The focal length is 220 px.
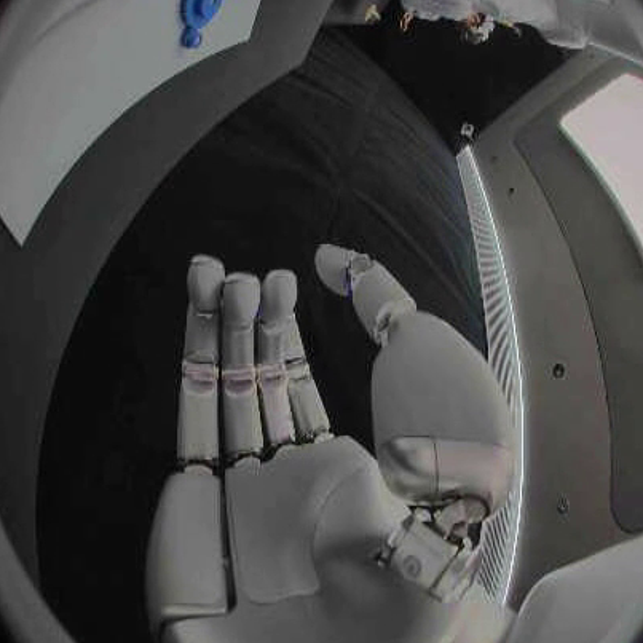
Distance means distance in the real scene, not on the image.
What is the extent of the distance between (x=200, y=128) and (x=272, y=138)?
2.145 feet

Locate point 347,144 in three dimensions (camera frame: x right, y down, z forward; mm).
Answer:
(144, -846, 1109)

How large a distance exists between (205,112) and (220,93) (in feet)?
0.146

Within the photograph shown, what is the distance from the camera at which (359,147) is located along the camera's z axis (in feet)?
3.857

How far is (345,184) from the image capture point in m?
1.019

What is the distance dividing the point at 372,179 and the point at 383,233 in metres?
0.310

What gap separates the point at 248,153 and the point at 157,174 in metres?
0.612

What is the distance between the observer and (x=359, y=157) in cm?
114.9

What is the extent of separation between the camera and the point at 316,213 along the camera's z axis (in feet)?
2.872

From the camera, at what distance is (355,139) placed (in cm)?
116.6

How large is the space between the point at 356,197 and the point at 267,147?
1.631 ft

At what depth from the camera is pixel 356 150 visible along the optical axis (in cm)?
114.9

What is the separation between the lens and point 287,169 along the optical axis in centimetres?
83.3

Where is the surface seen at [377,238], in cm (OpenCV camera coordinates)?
(29.2, -35.0, 107.2)

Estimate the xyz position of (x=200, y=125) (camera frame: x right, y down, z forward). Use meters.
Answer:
(-0.217, -0.273, 0.283)

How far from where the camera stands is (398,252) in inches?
45.49

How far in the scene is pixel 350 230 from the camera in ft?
3.179
